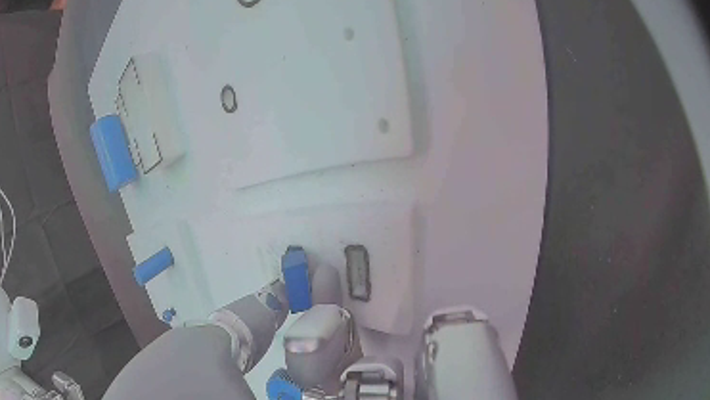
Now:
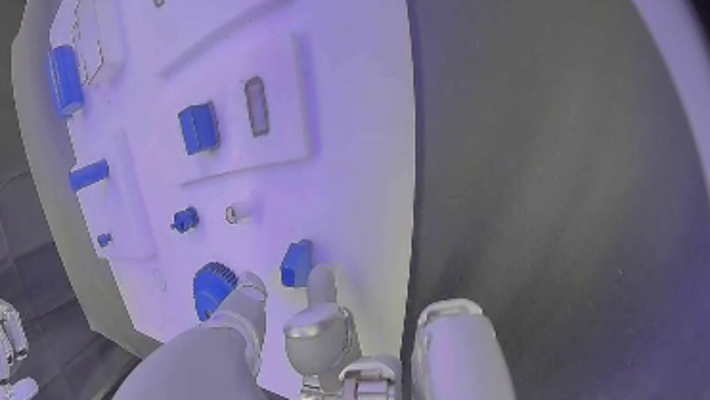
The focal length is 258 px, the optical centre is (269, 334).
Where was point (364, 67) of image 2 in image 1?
[483, 265]
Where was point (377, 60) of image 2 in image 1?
[499, 261]
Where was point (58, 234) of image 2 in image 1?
[111, 274]
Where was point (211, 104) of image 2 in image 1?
[303, 250]
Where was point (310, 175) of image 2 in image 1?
[407, 342]
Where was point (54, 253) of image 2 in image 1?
[104, 276]
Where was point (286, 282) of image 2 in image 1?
out of view
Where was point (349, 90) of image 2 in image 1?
[462, 283]
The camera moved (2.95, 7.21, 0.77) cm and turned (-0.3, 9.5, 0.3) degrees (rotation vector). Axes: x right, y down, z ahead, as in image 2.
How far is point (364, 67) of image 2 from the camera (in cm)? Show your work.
In image 1: (483, 265)
Lens distortion: too large to triangulate
Depth ≈ 8.7 cm
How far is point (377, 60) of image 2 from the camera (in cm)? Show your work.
In image 1: (499, 261)
Lens distortion: too large to triangulate
Depth ≈ 8.3 cm
